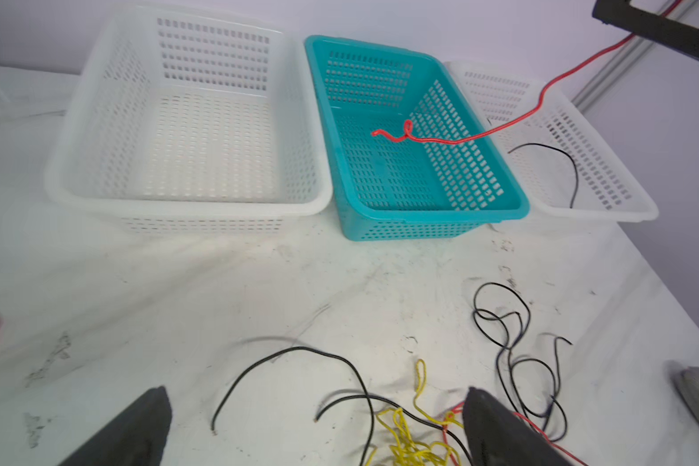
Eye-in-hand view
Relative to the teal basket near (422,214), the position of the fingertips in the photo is lower.
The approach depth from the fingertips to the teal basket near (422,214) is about 25.2 centimeters.
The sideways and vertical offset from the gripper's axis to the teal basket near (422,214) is 12.0 centimeters to the right and 4.4 centimeters down.
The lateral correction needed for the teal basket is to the right.
